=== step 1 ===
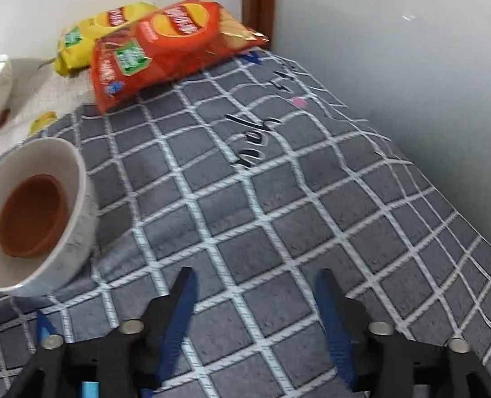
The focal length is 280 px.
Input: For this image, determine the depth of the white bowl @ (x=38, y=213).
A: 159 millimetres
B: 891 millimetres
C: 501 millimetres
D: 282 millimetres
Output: A
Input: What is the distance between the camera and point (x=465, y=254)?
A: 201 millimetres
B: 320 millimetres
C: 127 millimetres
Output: A
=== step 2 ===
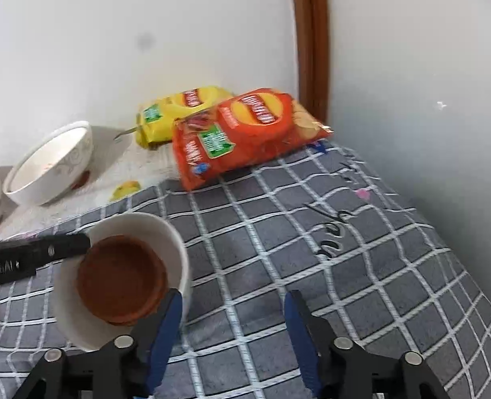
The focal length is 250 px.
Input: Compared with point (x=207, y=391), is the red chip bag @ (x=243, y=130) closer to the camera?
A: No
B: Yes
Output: A
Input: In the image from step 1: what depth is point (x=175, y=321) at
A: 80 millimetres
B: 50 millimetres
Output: A
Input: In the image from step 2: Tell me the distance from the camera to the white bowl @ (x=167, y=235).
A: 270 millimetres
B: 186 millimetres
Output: B
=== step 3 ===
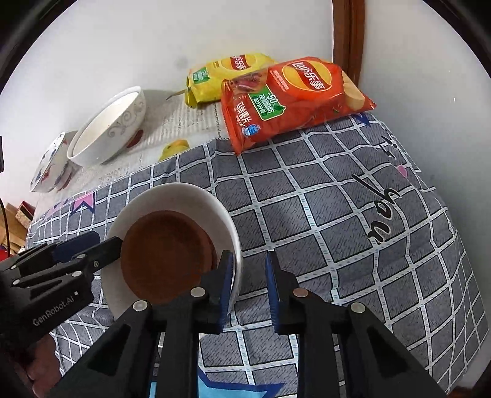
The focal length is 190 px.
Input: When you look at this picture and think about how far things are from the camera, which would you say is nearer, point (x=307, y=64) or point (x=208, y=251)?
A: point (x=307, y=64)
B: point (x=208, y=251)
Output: B
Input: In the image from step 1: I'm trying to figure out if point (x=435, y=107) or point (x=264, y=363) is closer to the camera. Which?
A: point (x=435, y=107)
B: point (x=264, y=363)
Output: B
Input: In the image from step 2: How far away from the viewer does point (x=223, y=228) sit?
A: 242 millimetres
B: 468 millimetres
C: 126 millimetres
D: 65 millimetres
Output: A
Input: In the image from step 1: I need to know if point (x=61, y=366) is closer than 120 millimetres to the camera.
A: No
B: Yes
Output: B
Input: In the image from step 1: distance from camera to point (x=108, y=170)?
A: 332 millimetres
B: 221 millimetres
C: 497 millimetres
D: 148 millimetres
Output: B
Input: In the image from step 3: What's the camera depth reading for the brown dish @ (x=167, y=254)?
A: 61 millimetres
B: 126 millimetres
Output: B
